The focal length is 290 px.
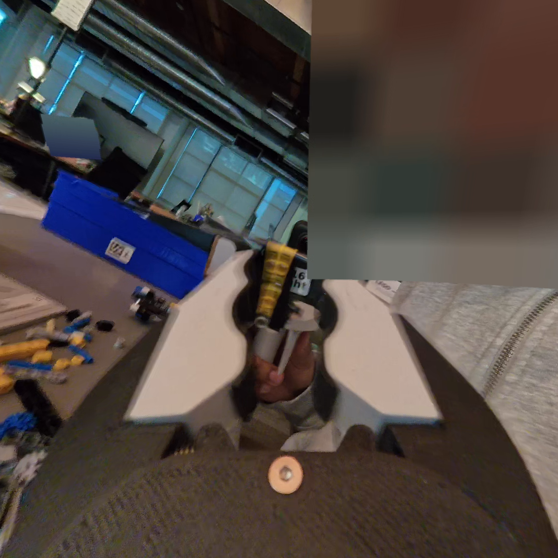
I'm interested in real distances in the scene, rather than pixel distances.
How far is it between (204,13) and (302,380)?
188.65 inches

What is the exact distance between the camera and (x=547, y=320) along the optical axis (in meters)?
0.159

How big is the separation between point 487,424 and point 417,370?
0.018 m

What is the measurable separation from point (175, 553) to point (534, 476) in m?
0.170

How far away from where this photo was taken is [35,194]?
240.0cm

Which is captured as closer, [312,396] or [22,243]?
[312,396]

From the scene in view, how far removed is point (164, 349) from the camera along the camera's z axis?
0.264 ft

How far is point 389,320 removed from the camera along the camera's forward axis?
89 millimetres

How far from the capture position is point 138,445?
0.193ft

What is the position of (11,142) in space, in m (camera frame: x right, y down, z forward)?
(-1.816, -0.927, 2.025)

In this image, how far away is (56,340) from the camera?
247mm

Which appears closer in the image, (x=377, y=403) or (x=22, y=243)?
(x=377, y=403)

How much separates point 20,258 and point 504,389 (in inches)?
19.47

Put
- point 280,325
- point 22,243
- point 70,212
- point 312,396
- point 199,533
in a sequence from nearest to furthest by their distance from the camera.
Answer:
1. point 199,533
2. point 280,325
3. point 312,396
4. point 22,243
5. point 70,212

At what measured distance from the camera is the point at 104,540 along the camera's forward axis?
0.044 m

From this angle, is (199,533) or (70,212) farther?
(70,212)

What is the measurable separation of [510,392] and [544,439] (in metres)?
0.029

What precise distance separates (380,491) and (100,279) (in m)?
0.473

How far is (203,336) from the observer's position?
85 millimetres

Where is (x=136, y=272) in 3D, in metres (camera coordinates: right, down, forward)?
(-0.259, -0.012, 0.530)

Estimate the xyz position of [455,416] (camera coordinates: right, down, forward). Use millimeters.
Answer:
(39, 31, 62)

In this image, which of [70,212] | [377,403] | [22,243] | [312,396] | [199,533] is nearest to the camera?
[199,533]

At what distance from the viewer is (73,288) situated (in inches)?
14.08
